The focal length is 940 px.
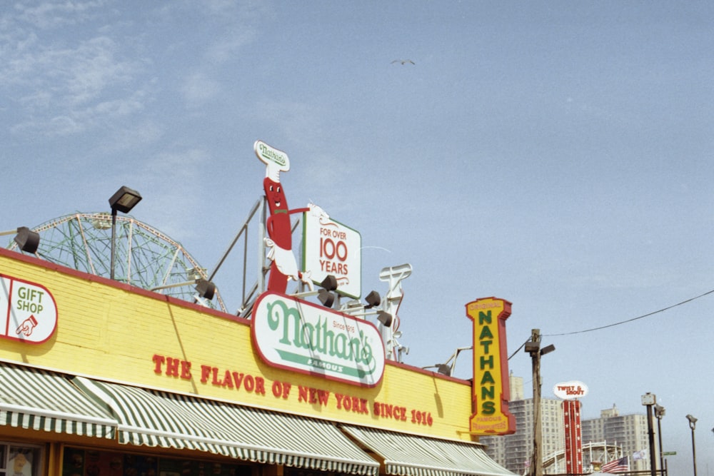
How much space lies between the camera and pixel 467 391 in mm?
26125

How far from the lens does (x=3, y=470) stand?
554 inches

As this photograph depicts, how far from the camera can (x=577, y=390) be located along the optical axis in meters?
57.1

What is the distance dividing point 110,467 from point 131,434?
257 cm

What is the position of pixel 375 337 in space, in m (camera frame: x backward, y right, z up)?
(-22.58, 0.46, -2.40)

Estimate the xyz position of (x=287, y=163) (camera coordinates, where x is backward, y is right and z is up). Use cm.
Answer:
(-2242, -167, 178)

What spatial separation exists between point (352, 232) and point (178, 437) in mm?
11272

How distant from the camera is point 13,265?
46.1ft

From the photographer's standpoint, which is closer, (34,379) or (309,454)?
(34,379)

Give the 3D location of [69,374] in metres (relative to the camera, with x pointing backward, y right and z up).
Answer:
(-14.66, -4.50, -2.14)

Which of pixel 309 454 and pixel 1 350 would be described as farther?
pixel 309 454

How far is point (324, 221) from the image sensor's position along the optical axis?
77.7 ft

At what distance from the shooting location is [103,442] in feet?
50.5

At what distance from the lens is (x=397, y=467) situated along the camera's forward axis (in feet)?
64.6

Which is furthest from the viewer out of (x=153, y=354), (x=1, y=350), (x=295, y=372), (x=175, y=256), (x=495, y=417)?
(x=175, y=256)

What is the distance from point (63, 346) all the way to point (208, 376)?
351 cm

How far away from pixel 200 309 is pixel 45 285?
380cm

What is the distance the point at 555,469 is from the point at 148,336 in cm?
6593

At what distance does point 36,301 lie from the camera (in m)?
14.3

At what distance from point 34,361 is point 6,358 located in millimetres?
528

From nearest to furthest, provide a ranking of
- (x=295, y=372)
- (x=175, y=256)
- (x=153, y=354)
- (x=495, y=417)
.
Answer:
(x=153, y=354)
(x=295, y=372)
(x=495, y=417)
(x=175, y=256)

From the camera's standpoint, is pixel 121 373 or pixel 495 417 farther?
pixel 495 417

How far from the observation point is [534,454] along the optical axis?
87.4ft
